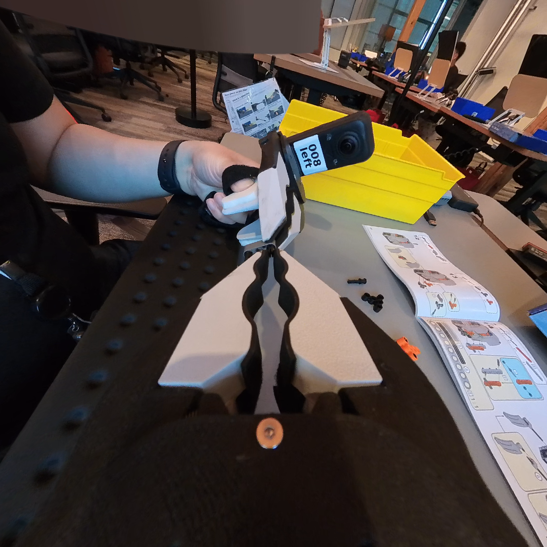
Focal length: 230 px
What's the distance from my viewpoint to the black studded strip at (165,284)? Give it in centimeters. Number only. 20.5
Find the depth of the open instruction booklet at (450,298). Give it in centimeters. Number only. 28.7
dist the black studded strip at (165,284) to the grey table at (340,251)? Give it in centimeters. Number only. 23.3
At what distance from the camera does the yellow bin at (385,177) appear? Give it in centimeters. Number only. 36.4
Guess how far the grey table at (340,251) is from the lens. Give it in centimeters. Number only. 32.9
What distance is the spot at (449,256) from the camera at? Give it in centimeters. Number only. 38.6
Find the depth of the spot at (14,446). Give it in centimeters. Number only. 11.9
